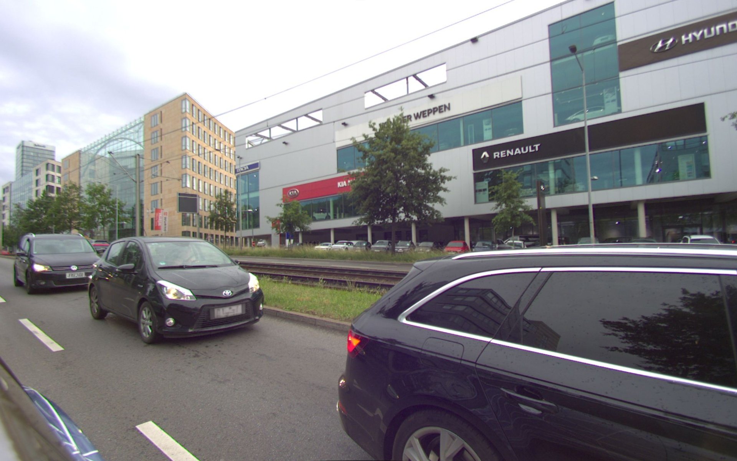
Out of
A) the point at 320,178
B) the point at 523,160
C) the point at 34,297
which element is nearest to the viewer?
the point at 34,297

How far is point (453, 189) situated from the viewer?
3768 cm

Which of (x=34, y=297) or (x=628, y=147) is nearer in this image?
(x=34, y=297)

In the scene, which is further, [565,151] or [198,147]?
[198,147]

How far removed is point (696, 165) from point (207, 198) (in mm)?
76637

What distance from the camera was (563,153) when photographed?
103 feet

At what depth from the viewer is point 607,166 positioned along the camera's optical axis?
29620mm

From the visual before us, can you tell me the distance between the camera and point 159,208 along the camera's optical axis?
76.1m

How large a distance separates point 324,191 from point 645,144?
32.8 meters

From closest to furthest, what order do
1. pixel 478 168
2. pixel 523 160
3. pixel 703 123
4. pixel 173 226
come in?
pixel 703 123 → pixel 523 160 → pixel 478 168 → pixel 173 226

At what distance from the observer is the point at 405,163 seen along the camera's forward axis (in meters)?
27.1

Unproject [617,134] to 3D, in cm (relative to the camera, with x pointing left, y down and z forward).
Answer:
(-1943, -703, 2928)

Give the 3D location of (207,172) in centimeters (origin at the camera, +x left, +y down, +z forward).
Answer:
(3238, -1151, 7998)

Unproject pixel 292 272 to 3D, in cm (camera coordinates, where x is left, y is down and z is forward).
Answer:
(319, 192, 1744)

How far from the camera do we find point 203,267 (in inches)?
235

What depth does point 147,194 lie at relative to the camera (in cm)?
7948

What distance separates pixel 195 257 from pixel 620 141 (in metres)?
32.2

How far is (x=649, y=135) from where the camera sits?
2791 centimetres

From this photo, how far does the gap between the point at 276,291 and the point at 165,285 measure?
174 inches

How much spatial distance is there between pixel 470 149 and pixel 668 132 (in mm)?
14769

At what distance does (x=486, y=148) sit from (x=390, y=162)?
13.0 metres

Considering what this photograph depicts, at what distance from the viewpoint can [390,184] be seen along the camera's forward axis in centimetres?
2789

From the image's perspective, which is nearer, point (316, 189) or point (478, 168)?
point (478, 168)
